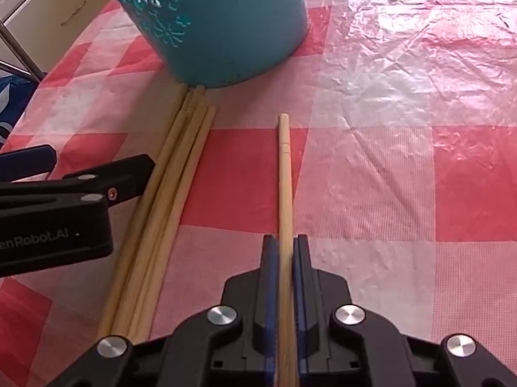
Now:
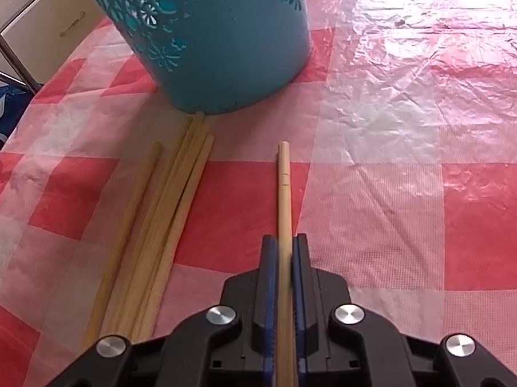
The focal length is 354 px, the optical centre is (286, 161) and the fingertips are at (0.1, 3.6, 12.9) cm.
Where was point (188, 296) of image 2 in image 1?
[195, 253]
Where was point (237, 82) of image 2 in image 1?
[238, 56]
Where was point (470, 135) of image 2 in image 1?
[459, 101]
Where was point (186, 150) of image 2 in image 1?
[190, 121]
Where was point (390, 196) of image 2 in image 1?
[383, 156]
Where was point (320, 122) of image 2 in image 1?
[317, 91]
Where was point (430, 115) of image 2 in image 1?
[421, 82]
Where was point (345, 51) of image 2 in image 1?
[341, 26]
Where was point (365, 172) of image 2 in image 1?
[360, 135]
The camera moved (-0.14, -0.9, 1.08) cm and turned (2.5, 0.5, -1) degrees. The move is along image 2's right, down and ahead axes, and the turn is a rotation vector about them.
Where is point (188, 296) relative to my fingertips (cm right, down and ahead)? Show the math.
Same point in image 1: (195, 253)
Lens distortion: too large to triangulate
Depth by eye ~ 13.0 cm
Right of the camera ~ -3.9 cm
Down from the camera ~ 5.4 cm
Offset = (right, down, depth) - fingertips = (-3.9, 5.4, 13.0) - (0.1, 3.6, 12.9) = (-4.0, 1.8, 0.1) cm
Between the fingers? maybe
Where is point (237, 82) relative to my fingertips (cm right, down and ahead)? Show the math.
Same point in image 1: (238, 56)
Lens distortion: too large to triangulate
Depth by eye ~ 18.0 cm
Right of the camera = (x - centre x) * depth / focal length = (237 - 286) * 18.0 / 354 = -2.5 cm
Down from the camera = (y - centre y) * depth / focal length = (82 - 161) * 18.0 / 354 = -4.0 cm
Offset = (right, down, depth) - fingertips = (-2.5, -4.0, 18.0) - (0.1, 3.6, 12.9) = (-2.6, -7.6, 5.1) cm
Between the fingers? no
